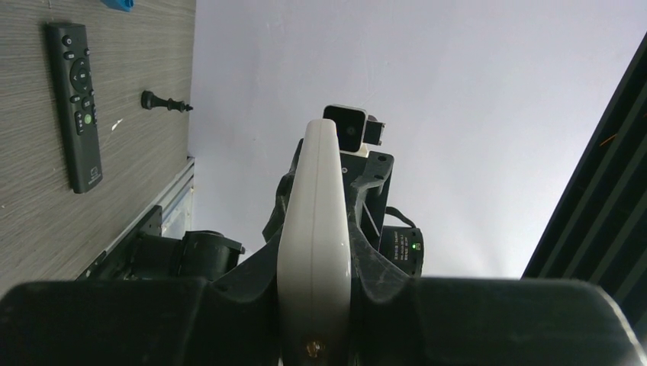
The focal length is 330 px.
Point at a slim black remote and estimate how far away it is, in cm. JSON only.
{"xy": [68, 49], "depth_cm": 26.6}
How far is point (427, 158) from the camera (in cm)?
77.8
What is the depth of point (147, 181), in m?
0.508
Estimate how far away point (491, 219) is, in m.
0.861
